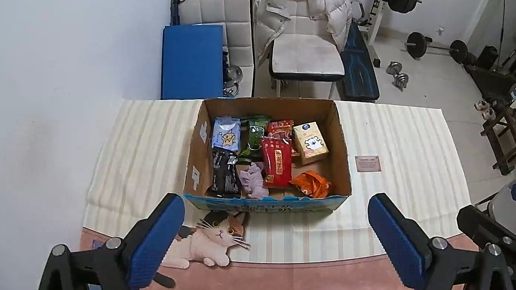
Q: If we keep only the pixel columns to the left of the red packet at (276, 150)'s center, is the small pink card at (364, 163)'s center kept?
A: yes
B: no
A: B: no
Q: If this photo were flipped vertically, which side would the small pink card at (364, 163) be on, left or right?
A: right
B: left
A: A: right
